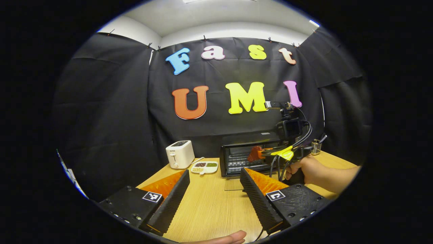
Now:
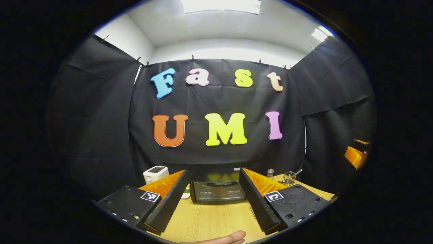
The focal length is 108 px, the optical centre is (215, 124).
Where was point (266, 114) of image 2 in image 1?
[284, 82]
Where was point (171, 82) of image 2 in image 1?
[187, 59]
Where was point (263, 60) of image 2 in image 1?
[272, 38]
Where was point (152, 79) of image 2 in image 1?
[167, 59]
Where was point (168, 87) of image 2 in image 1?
[185, 64]
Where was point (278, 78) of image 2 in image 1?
[290, 53]
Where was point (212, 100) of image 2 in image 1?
[230, 71]
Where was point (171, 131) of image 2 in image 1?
[192, 103]
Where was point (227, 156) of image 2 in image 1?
[251, 124]
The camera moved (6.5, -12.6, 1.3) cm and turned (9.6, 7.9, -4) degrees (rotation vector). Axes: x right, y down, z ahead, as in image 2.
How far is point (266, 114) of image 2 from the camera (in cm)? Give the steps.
In image 1: (284, 82)
Lens distortion: too large to triangulate
Depth ≈ 85.1 cm
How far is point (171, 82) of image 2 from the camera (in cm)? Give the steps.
In image 1: (187, 59)
Lens distortion: too large to triangulate
Depth ≈ 85.8 cm
